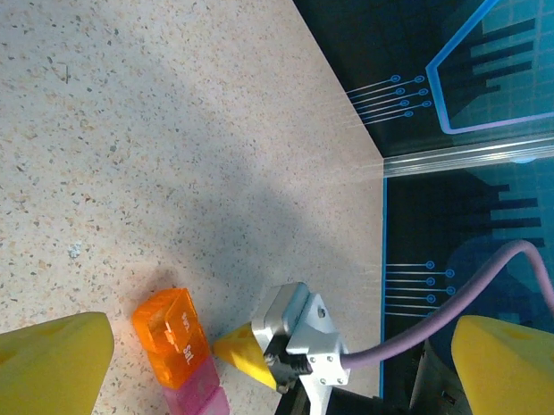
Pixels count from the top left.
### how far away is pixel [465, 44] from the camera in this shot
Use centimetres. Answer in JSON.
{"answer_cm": 55.9}

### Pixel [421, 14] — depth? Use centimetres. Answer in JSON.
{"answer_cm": 52.2}

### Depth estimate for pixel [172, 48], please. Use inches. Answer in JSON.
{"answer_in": 11.2}

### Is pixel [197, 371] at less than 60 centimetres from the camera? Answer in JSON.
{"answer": true}

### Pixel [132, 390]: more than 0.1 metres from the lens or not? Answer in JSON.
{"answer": true}

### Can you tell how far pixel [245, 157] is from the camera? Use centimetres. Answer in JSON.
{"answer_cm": 36.1}

